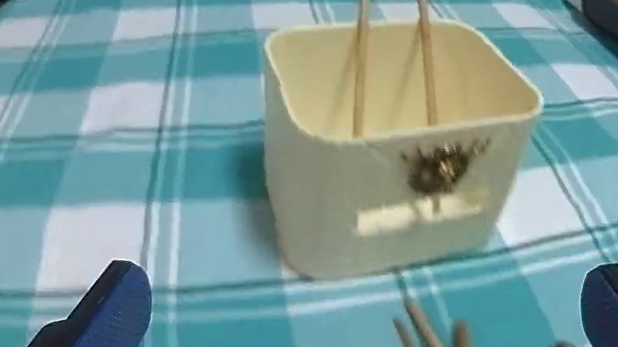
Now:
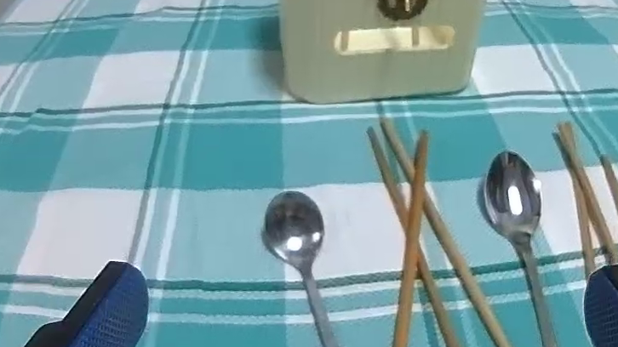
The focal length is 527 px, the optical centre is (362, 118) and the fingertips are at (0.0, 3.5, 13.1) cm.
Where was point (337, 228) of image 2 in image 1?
out of view
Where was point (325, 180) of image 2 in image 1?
out of view
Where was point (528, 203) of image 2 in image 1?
out of view
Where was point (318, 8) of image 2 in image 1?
[335, 188]
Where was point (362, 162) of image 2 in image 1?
out of view
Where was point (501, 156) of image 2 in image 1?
out of view
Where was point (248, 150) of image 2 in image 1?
out of view
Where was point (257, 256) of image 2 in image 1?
out of view
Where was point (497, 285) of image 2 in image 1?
out of view
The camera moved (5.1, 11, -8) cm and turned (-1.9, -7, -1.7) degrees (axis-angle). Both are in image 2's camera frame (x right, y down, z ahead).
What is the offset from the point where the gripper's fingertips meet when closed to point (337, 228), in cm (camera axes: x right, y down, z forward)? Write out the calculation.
Match in image 1: out of view, so can't triangulate
Depth ≈ 32.6 cm
Right of the camera = (x - centre x) * depth / focal length = (337 - 362) * 32.6 / 527 = -1.5 cm
Down from the camera = (y - centre y) * depth / focal length = (228 - 118) * 32.6 / 527 = 6.8 cm
Offset = (right, down, depth) - fingertips = (-1.5, 6.8, 32.6) - (0.0, 3.5, 13.1) = (-1.5, 3.3, 19.5) cm
Between the fingers? no
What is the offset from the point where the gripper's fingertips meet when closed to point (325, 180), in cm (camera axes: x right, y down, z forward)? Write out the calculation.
Match in image 1: out of view, so can't triangulate
Depth ≈ 35.8 cm
Right of the camera = (x - centre x) * depth / focal length = (325 - 362) * 35.8 / 527 = -2.5 cm
Down from the camera = (y - centre y) * depth / focal length = (180 - 118) * 35.8 / 527 = 4.2 cm
Offset = (right, down, depth) - fingertips = (-2.5, 4.2, 35.8) - (0.0, 3.5, 13.1) = (-2.5, 0.7, 22.7) cm
Between the fingers? no
